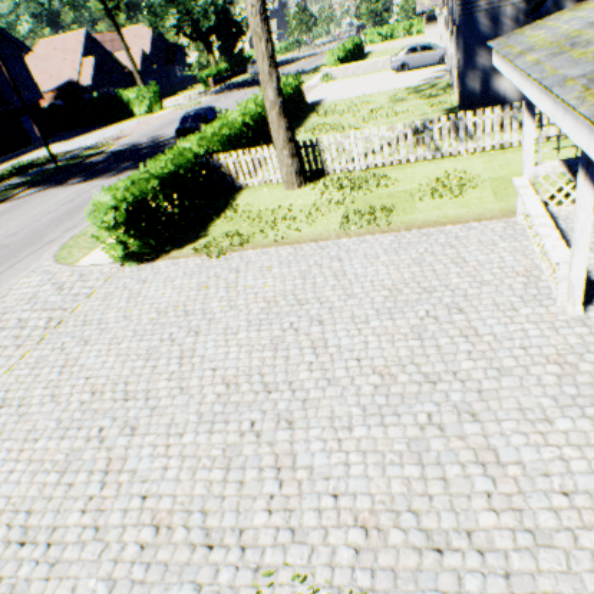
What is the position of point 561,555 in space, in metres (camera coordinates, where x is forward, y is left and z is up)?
(3.86, -2.49, -2.44)

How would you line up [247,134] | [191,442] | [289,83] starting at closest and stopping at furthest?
[191,442], [247,134], [289,83]

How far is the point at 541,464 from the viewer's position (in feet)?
15.5

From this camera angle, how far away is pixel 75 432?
7466 millimetres

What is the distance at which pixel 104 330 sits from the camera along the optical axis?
10276 mm

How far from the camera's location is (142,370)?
8526 millimetres

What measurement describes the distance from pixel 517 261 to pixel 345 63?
40.4 meters

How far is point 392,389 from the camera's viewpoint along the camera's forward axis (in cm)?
641

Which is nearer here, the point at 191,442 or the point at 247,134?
the point at 191,442

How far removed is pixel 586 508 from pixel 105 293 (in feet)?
36.5

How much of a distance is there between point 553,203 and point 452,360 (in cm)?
559

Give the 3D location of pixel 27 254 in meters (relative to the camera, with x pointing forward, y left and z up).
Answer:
(16.35, 8.64, 1.27)

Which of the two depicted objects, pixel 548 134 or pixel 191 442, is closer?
pixel 191 442

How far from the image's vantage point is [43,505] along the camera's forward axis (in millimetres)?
6272

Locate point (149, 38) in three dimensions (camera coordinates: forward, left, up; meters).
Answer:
(64.81, 18.24, 32.75)

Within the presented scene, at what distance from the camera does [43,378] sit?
9.17m

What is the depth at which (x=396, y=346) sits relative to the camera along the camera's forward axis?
7.24 meters

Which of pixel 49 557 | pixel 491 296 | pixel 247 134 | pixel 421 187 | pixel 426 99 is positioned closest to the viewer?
pixel 49 557

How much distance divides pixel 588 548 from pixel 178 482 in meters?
4.76

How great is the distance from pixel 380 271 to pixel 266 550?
611 centimetres

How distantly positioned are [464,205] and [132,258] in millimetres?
9115

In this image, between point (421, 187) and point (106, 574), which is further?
point (421, 187)

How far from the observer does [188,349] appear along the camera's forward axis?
8766 millimetres
